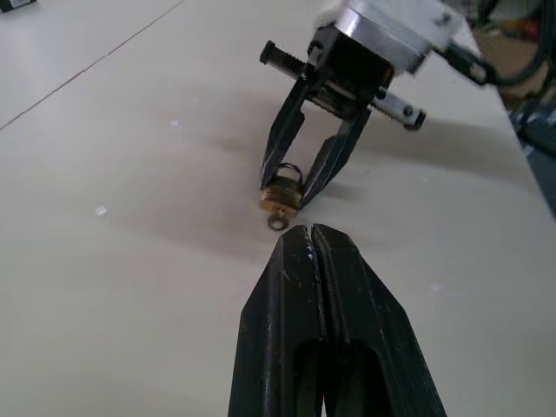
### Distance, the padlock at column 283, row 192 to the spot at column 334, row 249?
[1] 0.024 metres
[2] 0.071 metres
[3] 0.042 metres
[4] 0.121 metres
4

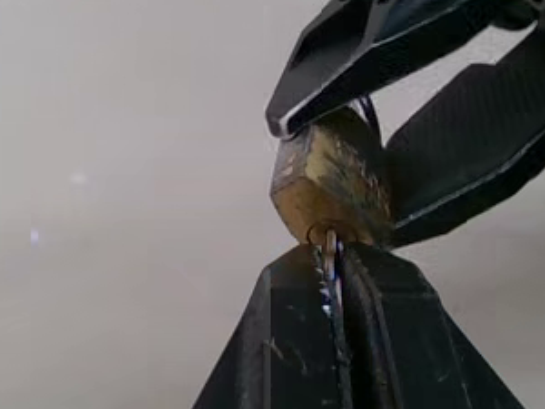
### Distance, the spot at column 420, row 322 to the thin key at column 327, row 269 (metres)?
0.017 metres

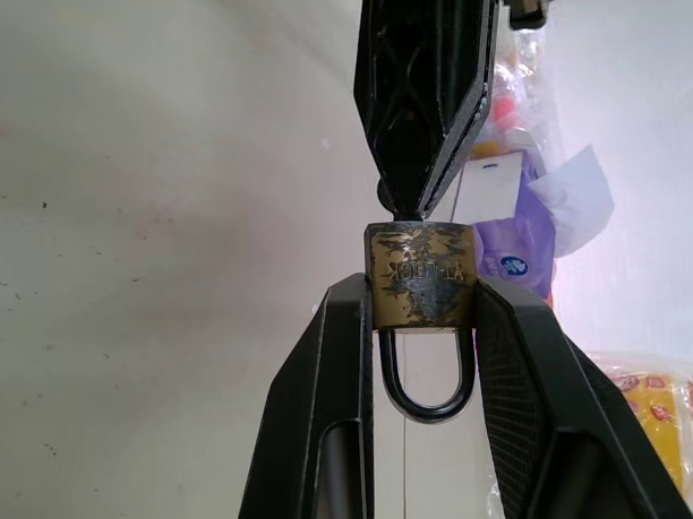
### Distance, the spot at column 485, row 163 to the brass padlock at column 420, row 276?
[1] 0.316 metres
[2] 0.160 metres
1

